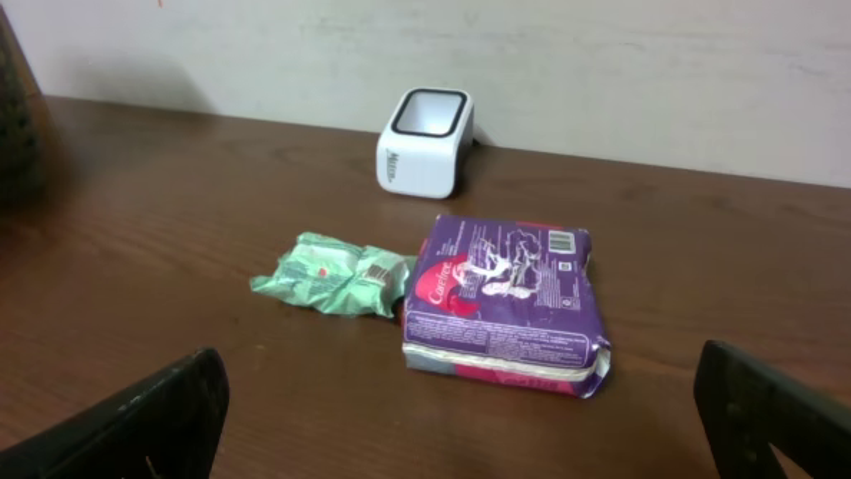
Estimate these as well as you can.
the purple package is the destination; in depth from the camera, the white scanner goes closer
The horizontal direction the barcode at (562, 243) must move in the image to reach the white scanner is left.
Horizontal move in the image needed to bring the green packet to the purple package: right.
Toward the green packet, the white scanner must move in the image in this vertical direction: down.
